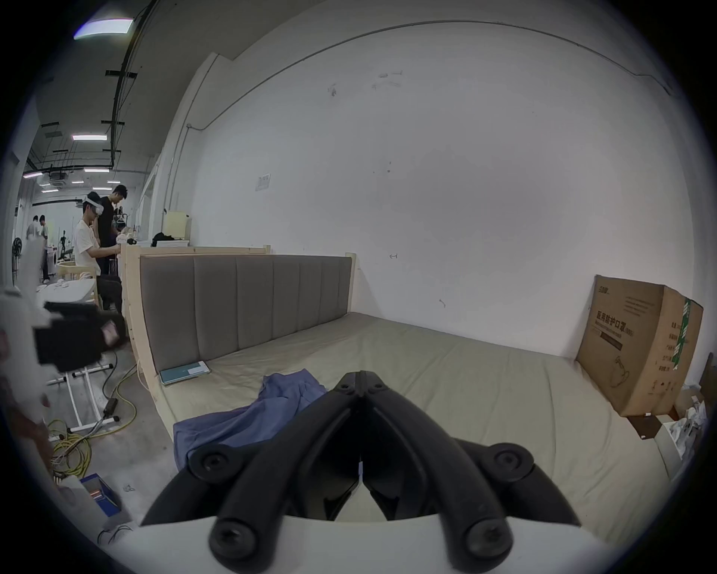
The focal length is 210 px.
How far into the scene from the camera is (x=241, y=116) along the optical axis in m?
2.05

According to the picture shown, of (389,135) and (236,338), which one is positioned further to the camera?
(389,135)

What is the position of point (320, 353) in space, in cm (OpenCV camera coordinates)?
(-14.2, 25.0, 77.2)

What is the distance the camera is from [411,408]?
2.88 inches

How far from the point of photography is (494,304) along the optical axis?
3.276 ft

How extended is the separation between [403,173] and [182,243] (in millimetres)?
3455

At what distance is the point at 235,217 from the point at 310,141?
3.950 feet

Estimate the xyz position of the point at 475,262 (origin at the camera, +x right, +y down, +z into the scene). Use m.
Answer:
(0.632, -0.133, 1.034)

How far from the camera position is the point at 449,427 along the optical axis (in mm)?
424

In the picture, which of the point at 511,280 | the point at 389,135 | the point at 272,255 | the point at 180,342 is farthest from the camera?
the point at 389,135

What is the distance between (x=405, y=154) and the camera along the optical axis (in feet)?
3.74

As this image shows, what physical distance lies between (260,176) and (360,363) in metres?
1.99

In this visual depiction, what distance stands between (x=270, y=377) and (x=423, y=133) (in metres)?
1.48

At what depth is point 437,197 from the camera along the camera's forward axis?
1.09 metres

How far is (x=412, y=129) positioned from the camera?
1.09 m

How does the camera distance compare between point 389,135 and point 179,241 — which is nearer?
point 389,135

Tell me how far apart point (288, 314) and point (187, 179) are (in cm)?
453.0

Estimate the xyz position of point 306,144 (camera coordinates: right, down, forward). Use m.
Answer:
(-0.435, -1.200, 1.495)

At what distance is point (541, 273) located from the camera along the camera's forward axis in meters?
0.85

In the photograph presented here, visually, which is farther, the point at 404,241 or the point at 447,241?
the point at 404,241

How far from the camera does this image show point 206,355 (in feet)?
1.87

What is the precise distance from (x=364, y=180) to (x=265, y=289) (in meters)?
0.97

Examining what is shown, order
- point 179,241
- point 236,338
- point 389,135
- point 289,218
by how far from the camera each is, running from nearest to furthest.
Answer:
point 236,338
point 389,135
point 289,218
point 179,241
